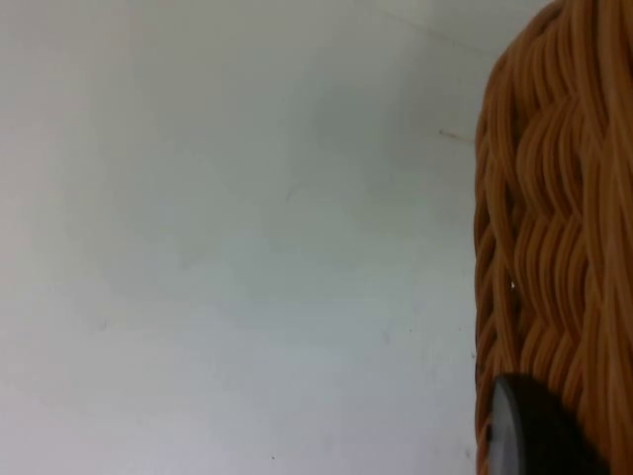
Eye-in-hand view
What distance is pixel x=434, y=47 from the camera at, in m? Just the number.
0.348
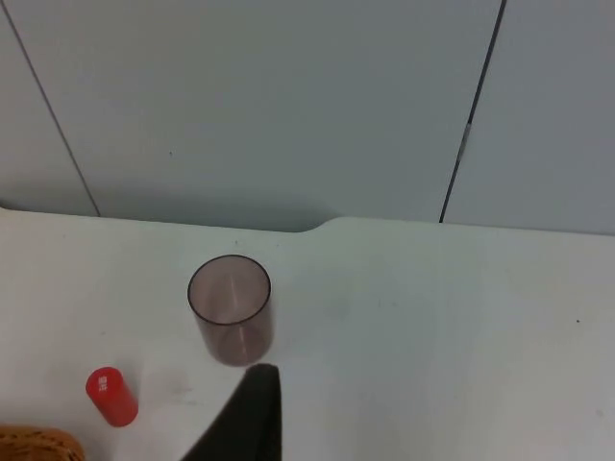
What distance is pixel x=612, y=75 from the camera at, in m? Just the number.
0.474
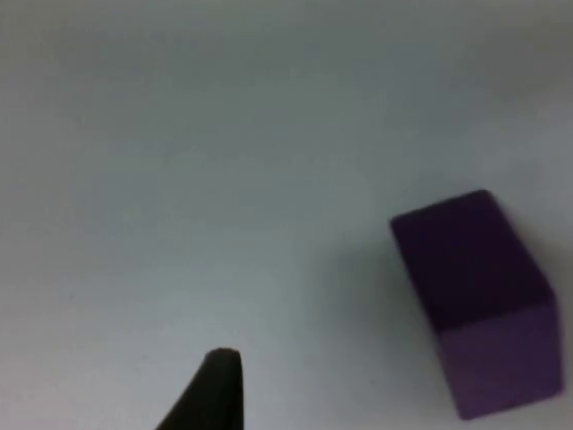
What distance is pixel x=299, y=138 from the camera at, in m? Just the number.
0.184
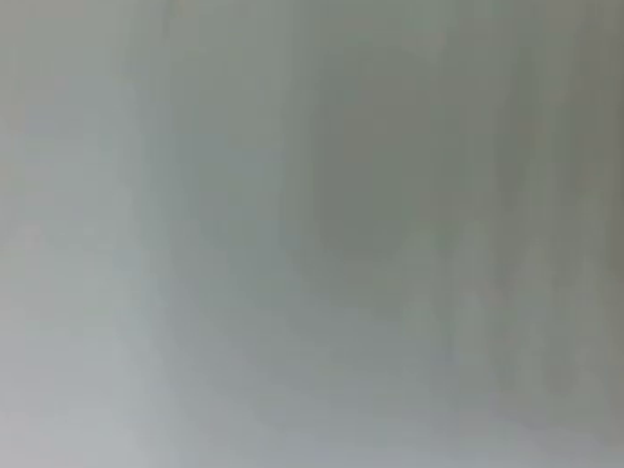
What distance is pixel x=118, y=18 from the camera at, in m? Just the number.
0.201
